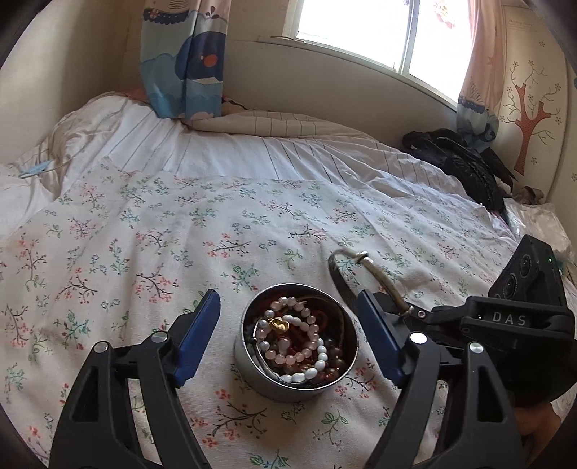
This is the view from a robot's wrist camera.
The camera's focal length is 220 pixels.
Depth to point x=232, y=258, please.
265 mm
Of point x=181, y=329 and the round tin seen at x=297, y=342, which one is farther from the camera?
The round tin seen at x=297, y=342
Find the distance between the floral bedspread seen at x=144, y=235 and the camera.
269 mm
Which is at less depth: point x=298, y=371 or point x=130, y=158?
Point x=298, y=371
